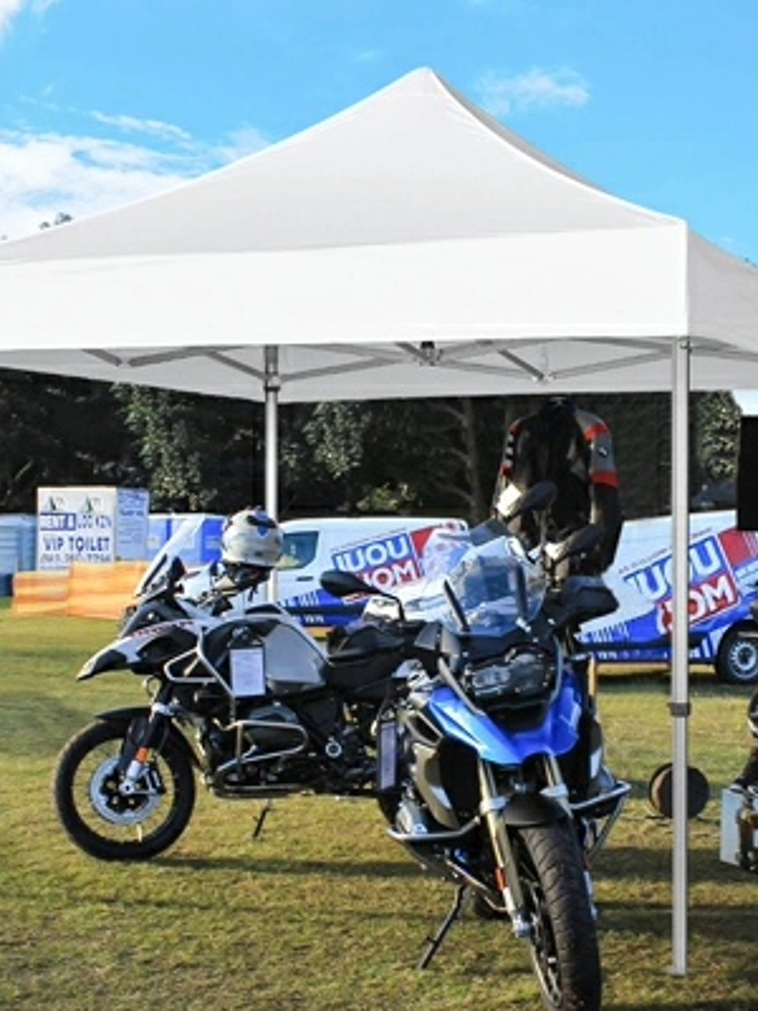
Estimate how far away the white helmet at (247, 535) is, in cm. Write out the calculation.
Edges: (221, 539), (282, 539)
Actual span ≈ 25.2 cm
Span in pixels = 282 − 221 = 61 px
Focal length ≈ 1350 px
Depth = focal length × actual span ÷ span in pixels = 1350 × 25.2 ÷ 61 = 557.7 cm
